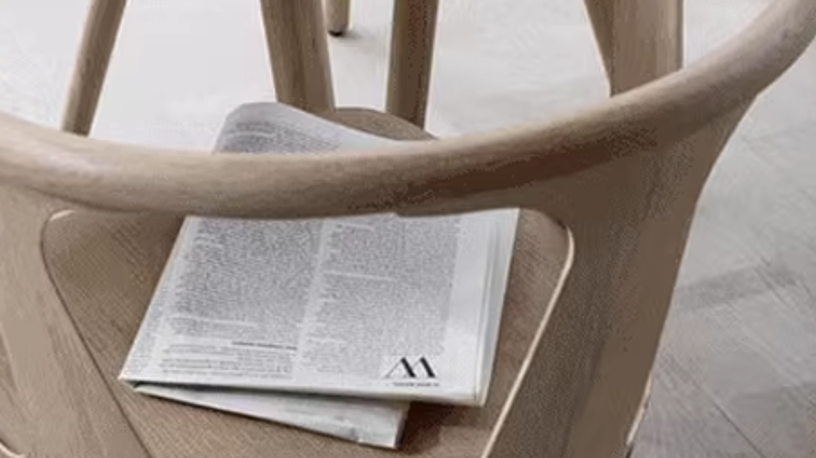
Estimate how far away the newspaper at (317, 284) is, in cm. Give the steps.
Endpoints: (174, 241), (497, 344)
Actual span: about 23.9 cm
Span in the image = sqrt((497 - 174)^2 + (344 - 241)^2) = 339 px
Focal length: about 3230 px
Distance = focal length * actual span / span in the image = 3230 * 23.9 / 339 = 227.7 cm
